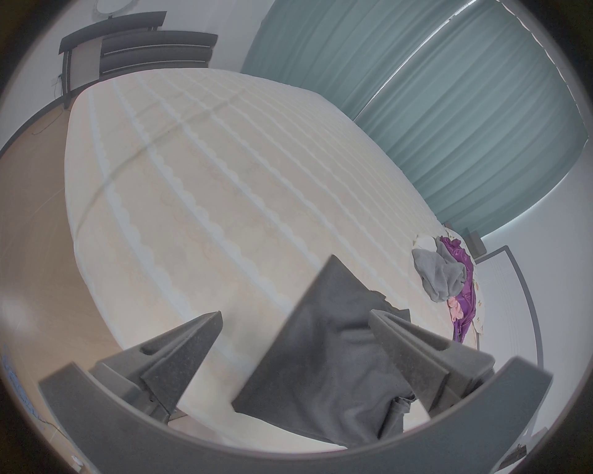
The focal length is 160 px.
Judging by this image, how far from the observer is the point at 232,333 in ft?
0.439

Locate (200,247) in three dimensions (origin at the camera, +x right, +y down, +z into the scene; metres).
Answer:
(-0.103, 0.011, 0.157)

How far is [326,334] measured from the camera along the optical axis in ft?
0.550

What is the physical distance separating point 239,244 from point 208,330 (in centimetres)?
11.6

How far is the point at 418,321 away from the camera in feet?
0.946

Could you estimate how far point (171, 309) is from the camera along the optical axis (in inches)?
4.58

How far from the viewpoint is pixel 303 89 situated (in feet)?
2.820

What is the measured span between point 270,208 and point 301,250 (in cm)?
7.6

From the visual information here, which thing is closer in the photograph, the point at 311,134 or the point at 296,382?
the point at 296,382

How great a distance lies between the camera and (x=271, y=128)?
34.4 cm

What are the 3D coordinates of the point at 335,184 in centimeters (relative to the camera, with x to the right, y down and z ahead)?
(9.1, -12.1, 35.4)

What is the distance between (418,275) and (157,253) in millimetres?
554

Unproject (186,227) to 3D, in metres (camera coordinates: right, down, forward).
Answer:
(-0.122, -0.011, 0.158)

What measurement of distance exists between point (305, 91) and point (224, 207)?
117.0cm

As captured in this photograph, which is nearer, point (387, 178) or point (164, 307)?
point (164, 307)

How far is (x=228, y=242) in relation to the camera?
0.176 meters

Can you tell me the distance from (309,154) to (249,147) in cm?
15.4

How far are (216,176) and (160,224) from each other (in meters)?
0.102

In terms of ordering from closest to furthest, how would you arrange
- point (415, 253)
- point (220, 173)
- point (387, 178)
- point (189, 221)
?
1. point (189, 221)
2. point (220, 173)
3. point (415, 253)
4. point (387, 178)

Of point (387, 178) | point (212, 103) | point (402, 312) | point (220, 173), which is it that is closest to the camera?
point (220, 173)

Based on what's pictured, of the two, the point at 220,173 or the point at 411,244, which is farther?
the point at 411,244

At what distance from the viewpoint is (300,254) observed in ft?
0.714

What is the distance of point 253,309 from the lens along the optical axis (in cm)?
15.5
